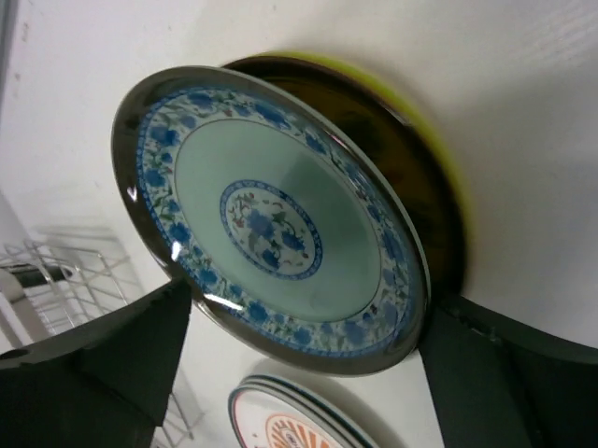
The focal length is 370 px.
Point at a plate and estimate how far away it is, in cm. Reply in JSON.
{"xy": [383, 121], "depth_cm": 13.3}
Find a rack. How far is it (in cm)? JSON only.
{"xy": [49, 313], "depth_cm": 77.7}
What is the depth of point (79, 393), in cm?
7.4
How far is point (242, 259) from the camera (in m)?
0.19
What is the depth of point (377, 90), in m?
0.14
